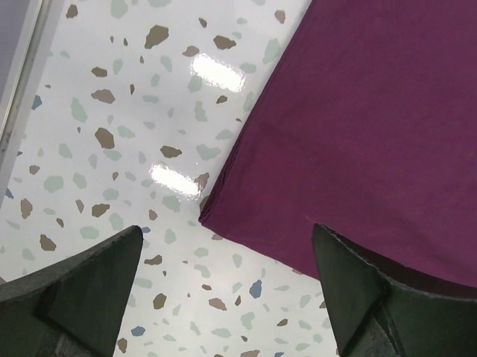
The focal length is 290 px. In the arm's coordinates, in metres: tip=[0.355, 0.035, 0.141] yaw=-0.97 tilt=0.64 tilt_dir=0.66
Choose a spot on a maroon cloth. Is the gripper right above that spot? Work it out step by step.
Maroon cloth: at (356, 143)
Spot straight below the gripper: (237, 180)
Offset right in the image ~ 0.108 m
Offset up in the image ~ 0.035 m
Image right, in the arm's axes = (cos(yaw), sin(yaw)) = (cos(-0.97), sin(-0.97)) = (0.565, -0.825)
Image up, in the arm's axes = (-sin(yaw), cos(yaw)) = (0.825, 0.565)
Move = offset right * image right + offset up * image up = 0.108 * (0.565, -0.825) + 0.035 * (0.825, 0.565) = (0.090, -0.069) m
Target = tip + move = (0.355, 0.035) + (0.090, -0.069) = (0.445, -0.034) m
Distance to move = sqrt(0.090**2 + (-0.069)**2) = 0.113 m
Lined up (within 0.02 m)? 0.113 >= 0.02, so no
